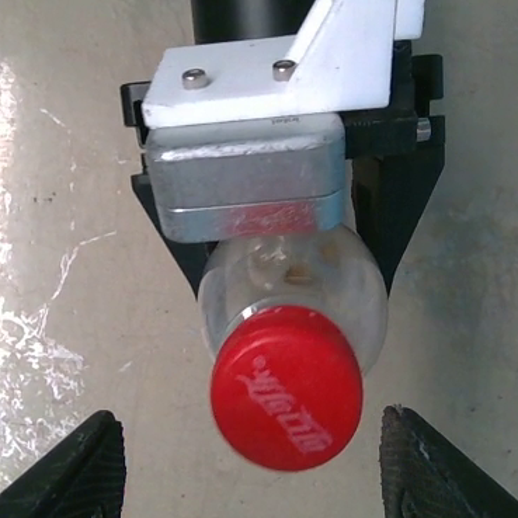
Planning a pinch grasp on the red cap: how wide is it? Roughly 2.9 cm
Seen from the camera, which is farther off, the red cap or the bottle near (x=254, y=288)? The bottle
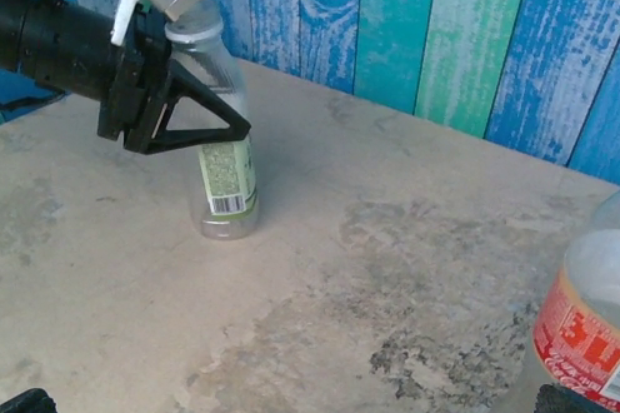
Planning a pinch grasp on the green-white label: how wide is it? Roughly 4.3 cm
